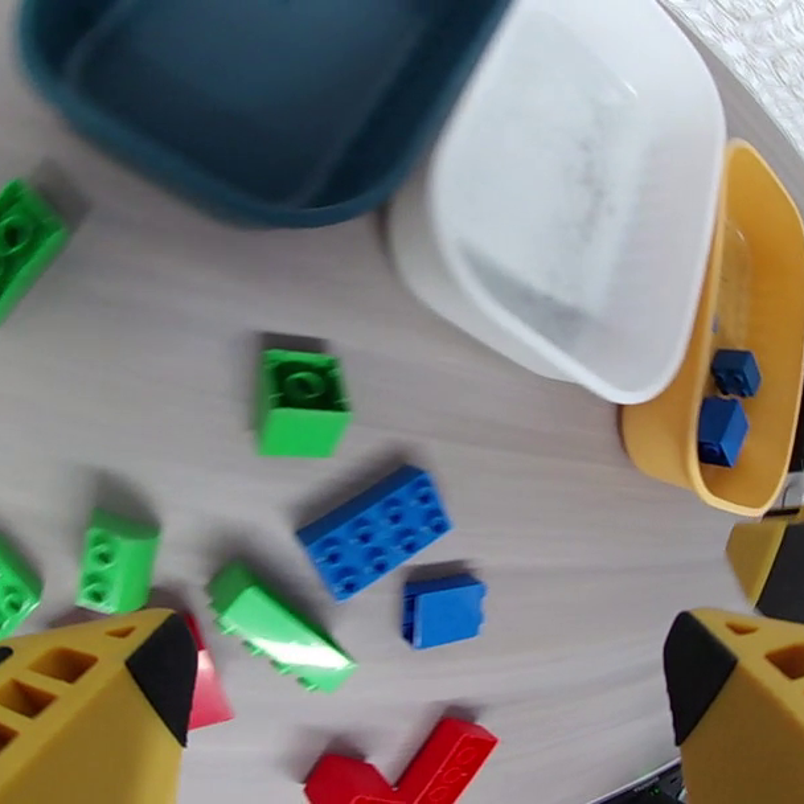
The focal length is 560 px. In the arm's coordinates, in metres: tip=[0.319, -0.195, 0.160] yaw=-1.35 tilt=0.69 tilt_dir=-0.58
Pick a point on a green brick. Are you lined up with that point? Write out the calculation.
Green brick: at (19, 236)
Where the gripper would land if it went straight down: (227, 502)
Offset right in the image ≈ -0.089 m
Offset up in the image ≈ 0.104 m
Image right, in the arm's axes = (cos(yaw), sin(yaw)) = (cos(-1.35), sin(-1.35)) = (0.219, -0.976)
Image up, in the arm's axes = (-sin(yaw), cos(yaw)) = (0.976, 0.219)
Move = offset right · image right + offset up · image up = -0.089 · (0.219, -0.976) + 0.104 · (0.976, 0.219) = (0.082, 0.110) m
Goal = tip + move = (0.319, -0.195) + (0.082, 0.110) = (0.401, -0.085) m
Length of the move = √(0.082² + 0.110²) = 0.137 m
Lined up (within 0.02 m)? 0.137 ≥ 0.02, so no
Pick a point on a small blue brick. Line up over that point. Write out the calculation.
Small blue brick: at (723, 422)
Where the gripper would land if it went straight down: (227, 502)
Offset right in the image ≈ 0.322 m
Offset up in the image ≈ 0.024 m
Image right, in the arm's axes = (cos(yaw), sin(yaw)) = (cos(-1.35), sin(-1.35)) = (0.219, -0.976)
Image up, in the arm's axes = (-sin(yaw), cos(yaw)) = (0.976, 0.219)
Move = offset right · image right + offset up · image up = 0.322 · (0.219, -0.976) + 0.024 · (0.976, 0.219) = (0.094, -0.309) m
Goal = tip + move = (0.319, -0.195) + (0.094, -0.309) = (0.413, -0.504) m
Length of the move = √(0.094² + (-0.309)²) = 0.323 m
Lined up before the move (within 0.02 m)? 0.323 ≥ 0.02, so no
